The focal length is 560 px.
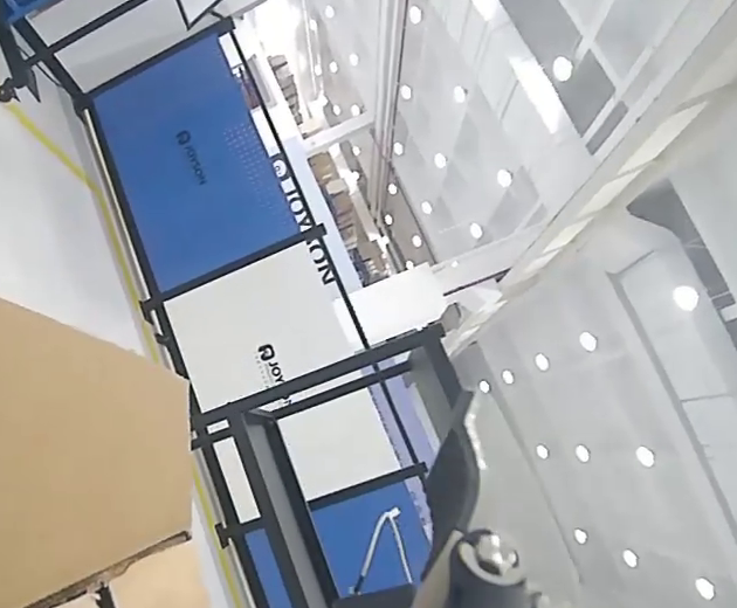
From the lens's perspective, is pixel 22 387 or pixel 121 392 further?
pixel 121 392

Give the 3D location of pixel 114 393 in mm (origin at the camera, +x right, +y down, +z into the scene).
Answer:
(-131, 46, 273)

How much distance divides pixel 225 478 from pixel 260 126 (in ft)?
6.75

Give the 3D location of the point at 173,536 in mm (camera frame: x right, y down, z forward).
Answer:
(-131, 164, 364)

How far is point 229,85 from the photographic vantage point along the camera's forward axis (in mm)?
3350

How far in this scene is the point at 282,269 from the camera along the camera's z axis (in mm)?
3184

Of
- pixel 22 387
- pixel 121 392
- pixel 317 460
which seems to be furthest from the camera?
pixel 317 460

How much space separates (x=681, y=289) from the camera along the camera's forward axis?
6.01 metres

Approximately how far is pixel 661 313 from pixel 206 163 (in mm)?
4567

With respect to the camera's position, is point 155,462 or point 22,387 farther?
point 155,462

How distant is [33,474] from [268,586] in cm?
317.5

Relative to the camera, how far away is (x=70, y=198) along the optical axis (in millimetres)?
2646

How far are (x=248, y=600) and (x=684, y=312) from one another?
4783mm

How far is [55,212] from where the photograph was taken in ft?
7.85

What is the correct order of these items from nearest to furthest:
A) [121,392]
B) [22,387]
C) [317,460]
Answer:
[22,387] < [121,392] < [317,460]

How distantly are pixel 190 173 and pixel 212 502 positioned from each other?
1.94 m

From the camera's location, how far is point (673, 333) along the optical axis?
5.99m

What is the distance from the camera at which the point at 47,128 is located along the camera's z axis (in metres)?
2.68

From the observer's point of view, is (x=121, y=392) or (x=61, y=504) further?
(x=121, y=392)

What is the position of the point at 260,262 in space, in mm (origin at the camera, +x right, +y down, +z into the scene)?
(-594, -241, 3195)

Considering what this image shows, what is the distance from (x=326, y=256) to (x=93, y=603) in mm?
2994

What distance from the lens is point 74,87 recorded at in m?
3.23

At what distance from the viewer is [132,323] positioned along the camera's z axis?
9.516 feet
